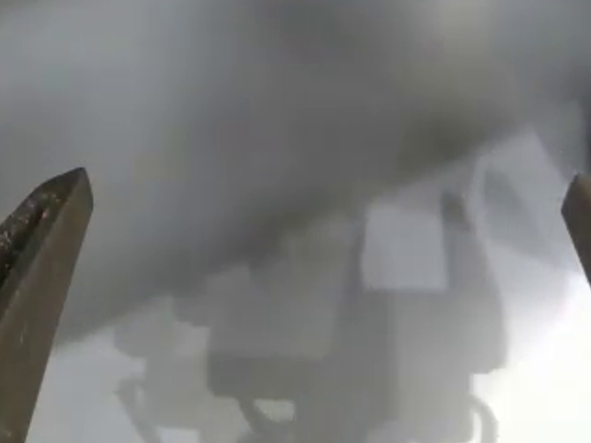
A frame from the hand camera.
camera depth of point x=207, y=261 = 0.22 metres.
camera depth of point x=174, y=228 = 0.22 metres.
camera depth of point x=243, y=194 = 0.22 metres.
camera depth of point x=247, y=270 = 0.22 metres.
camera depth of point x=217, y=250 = 0.22 metres.
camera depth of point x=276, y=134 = 0.22 metres.
